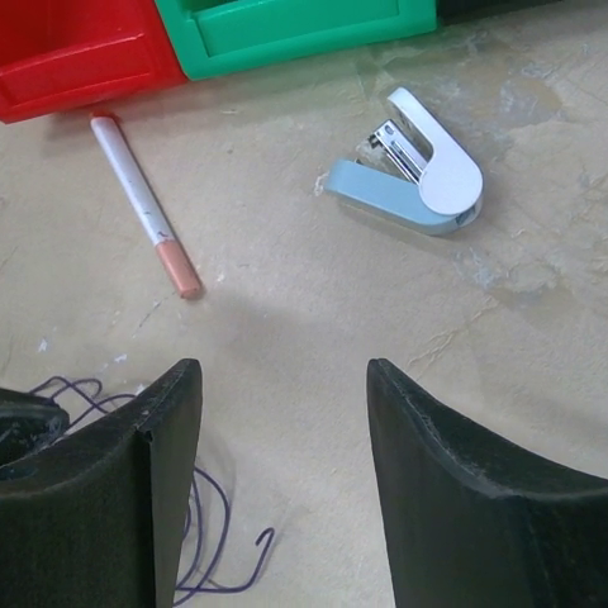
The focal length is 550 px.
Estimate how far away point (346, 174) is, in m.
0.248
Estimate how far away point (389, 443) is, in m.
0.114
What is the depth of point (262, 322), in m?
0.279
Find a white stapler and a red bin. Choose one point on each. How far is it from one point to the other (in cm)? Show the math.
White stapler: pixel (430, 202), depth ≈ 23.1 cm
Red bin: pixel (52, 56), depth ≈ 27.8 cm
Gap in the image plane ≈ 19.9 cm
Depth gap = 27.8 − 23.1 = 4.7 cm
Distance = √(gap in the image plane² + depth gap²) = √(19.9² + 4.7²) = 20.4 cm
